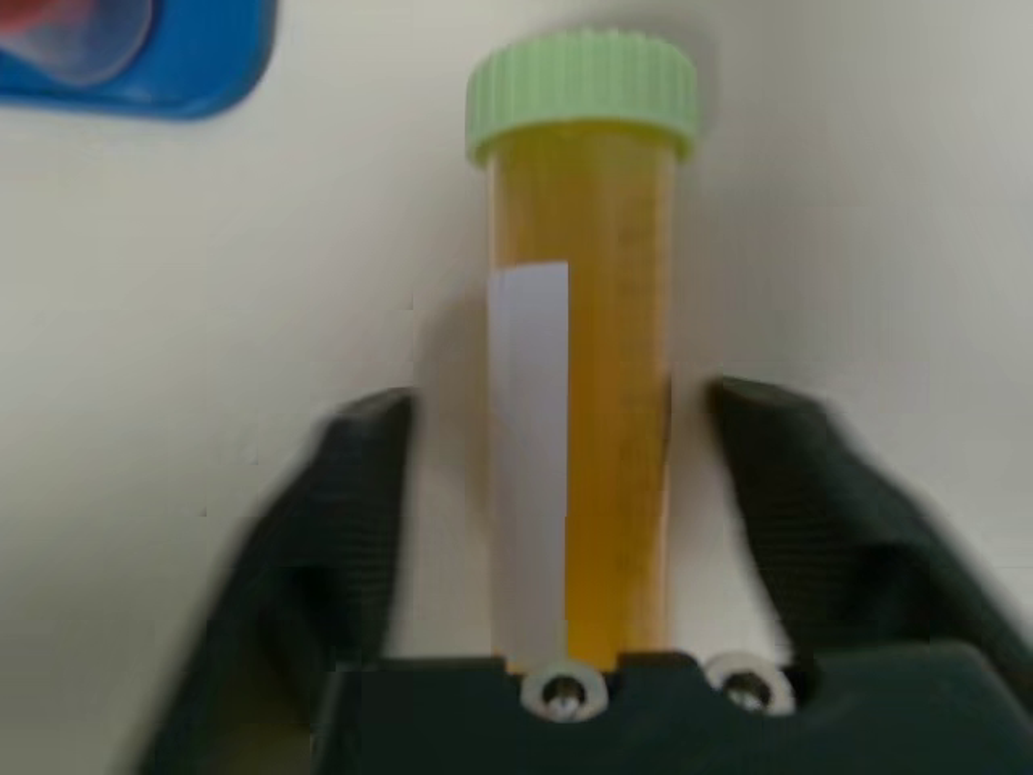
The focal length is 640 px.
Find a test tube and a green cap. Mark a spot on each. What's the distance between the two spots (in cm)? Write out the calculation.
Test tube: pixel (578, 117), depth ≈ 8.3 cm
Green cap: pixel (586, 73), depth ≈ 8.3 cm
Gap across the image ≈ 0.6 cm
Depth gap = 8.3 - 8.3 = 0.0 cm
Total distance = sqrt(gap across the image^2 + depth gap^2) = sqrt(0.6^2 + 0.0^2) = 0.6 cm
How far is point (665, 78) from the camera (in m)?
0.086
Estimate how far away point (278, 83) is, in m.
0.114
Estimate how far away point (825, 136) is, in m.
0.106
